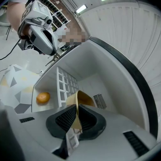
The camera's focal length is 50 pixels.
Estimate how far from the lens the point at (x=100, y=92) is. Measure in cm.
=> Estimated at 25.6 cm.
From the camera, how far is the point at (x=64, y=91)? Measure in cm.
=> Somewhere near 15.6 cm.
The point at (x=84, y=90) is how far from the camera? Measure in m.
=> Roughly 0.300 m.
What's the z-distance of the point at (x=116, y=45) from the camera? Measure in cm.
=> Maybe 161.6 cm.
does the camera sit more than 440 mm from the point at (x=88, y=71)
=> No
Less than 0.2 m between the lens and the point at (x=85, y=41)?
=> Yes
